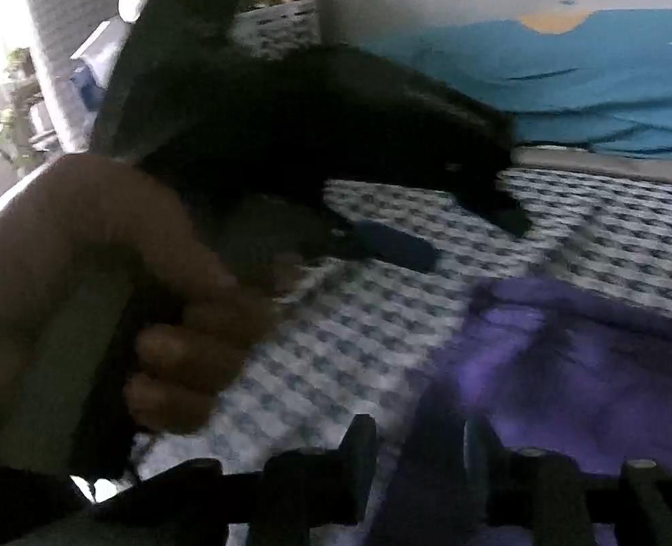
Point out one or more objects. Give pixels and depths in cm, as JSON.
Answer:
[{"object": "white basket", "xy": [278, 21], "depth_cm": 77.4}]

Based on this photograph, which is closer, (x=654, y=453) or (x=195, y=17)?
(x=195, y=17)

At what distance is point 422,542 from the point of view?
190 millimetres

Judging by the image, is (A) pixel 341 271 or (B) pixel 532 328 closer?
(B) pixel 532 328

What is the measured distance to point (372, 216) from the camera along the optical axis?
52.0 cm

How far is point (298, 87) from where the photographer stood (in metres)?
0.152

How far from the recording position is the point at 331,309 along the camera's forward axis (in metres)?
0.392

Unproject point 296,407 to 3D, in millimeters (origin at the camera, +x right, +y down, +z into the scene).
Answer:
(-26, 82, 304)

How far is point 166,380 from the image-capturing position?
14.1cm

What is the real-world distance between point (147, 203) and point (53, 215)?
3.0 cm

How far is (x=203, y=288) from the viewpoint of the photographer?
14.5cm

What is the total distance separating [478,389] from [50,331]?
0.645 ft

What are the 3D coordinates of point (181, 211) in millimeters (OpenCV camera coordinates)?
(-46, -18, 143)

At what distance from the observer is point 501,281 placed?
0.294 meters

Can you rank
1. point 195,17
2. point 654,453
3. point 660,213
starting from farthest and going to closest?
point 660,213 → point 654,453 → point 195,17

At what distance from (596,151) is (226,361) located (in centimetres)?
49.6

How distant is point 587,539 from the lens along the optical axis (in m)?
0.056

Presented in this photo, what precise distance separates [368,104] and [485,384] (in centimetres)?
15.7
